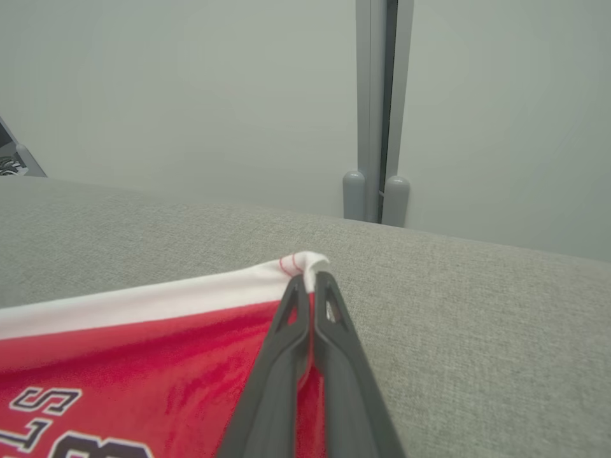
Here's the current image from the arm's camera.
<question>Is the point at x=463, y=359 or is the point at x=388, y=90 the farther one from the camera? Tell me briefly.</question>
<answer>the point at x=388, y=90</answer>
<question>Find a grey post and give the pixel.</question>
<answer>x=374, y=109</answer>
